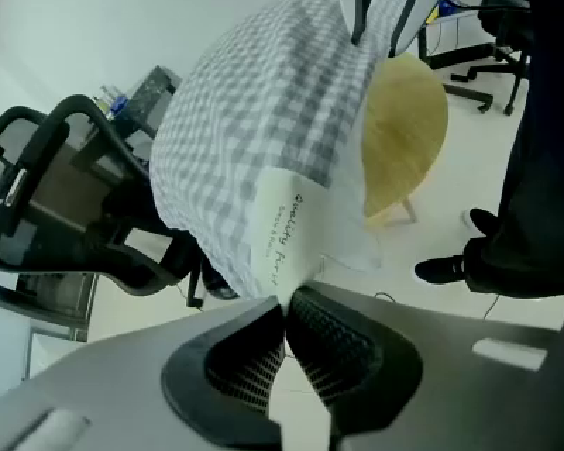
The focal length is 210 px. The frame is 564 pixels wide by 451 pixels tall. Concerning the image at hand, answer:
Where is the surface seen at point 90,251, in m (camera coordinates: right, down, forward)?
(-0.620, 0.113, 0.572)

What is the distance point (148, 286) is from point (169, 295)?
2.308 ft

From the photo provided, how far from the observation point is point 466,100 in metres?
0.903

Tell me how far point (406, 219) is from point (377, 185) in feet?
2.448

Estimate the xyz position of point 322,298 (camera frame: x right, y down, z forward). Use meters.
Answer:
(0.018, 0.034, 0.097)

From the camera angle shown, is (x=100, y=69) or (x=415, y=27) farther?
(x=100, y=69)

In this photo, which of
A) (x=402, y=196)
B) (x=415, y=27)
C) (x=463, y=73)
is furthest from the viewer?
(x=463, y=73)

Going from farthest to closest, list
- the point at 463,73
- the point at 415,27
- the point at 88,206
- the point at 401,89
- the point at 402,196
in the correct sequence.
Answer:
the point at 463,73 > the point at 88,206 > the point at 401,89 > the point at 402,196 > the point at 415,27

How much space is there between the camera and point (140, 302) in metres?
1.477

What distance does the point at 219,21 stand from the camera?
0.840 meters

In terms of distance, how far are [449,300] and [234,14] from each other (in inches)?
68.59

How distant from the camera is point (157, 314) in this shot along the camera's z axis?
1.356 m

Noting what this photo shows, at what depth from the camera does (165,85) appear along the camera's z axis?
1.111 meters

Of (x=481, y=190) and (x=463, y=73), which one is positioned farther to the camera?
(x=463, y=73)

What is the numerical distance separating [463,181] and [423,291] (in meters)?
0.552

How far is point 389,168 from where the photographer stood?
0.967 ft

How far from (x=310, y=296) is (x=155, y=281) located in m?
0.854

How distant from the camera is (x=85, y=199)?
47.9 centimetres

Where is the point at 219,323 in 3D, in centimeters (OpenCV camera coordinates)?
(-2.4, 3.8, 8.0)

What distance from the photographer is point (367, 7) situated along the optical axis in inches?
5.08

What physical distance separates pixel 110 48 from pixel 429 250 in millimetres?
2175

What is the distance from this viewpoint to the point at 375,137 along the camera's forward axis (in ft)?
1.051

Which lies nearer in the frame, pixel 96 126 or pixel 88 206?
pixel 96 126
